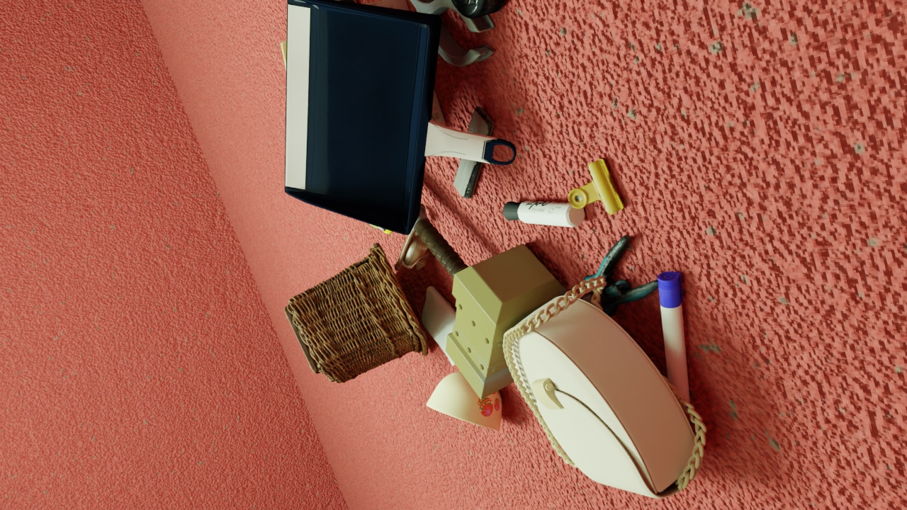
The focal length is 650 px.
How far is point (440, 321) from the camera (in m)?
1.032
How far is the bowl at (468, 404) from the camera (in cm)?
100.0
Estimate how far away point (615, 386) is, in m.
0.623
